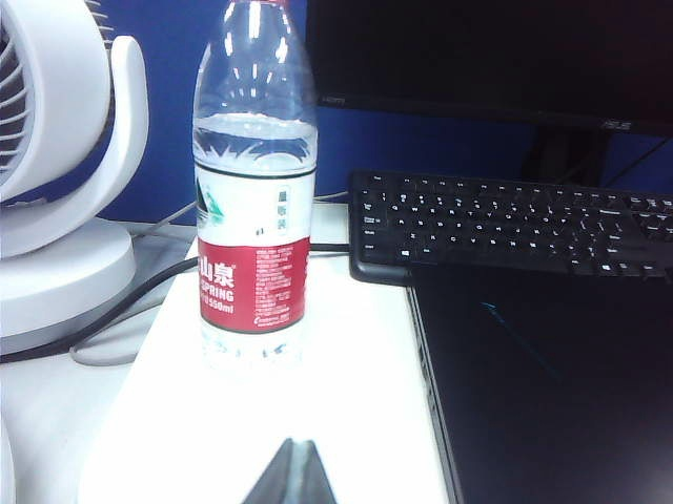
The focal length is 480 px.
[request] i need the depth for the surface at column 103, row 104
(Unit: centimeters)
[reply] About 35.8 centimeters.
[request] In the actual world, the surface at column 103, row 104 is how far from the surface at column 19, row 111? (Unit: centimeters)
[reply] About 7.1 centimeters.
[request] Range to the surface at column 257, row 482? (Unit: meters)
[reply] About 0.212 meters.
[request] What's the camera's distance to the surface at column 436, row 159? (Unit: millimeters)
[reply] About 590 millimeters.
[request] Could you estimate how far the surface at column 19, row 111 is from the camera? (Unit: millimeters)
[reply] About 294 millimeters.
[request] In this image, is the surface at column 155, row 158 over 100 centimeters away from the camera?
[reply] No.
